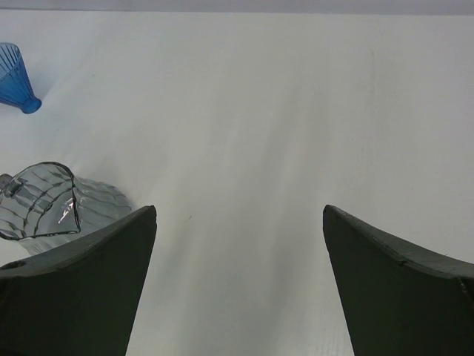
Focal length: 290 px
Prompt: Identify whether the dripper at (15, 78) is left or right of the gripper in the image.
Response: left

Prompt: gripper has to go right for the mug at (52, 203)?
Response: no

Prompt: What's the z-distance of the dripper at (15, 78) from the camera (centimetres)?
Response: 39.6 cm

